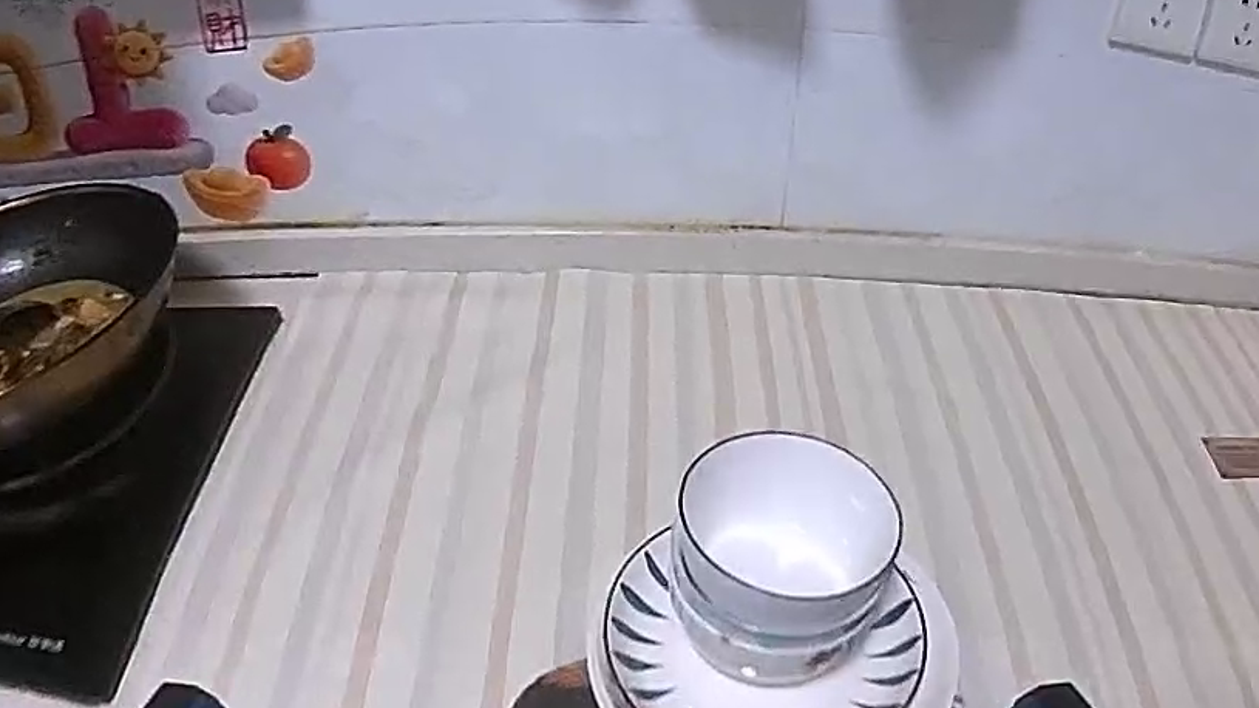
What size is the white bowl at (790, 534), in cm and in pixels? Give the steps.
True span: about 12.7 cm
Edge pixels: (789, 433), (789, 680)
Span in the image = 680 - 433 = 247 px
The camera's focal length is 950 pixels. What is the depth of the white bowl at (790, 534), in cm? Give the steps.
Distance from the camera = focal length * true span / span in the image = 950 * 12.7 / 247 = 48.8 cm
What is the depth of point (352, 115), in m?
0.740
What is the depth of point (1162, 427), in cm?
67.9
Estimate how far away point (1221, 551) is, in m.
0.580
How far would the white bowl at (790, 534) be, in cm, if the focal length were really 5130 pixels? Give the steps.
Distance from the camera = focal length * true span / span in the image = 5130 * 12.7 / 247 = 263.8 cm
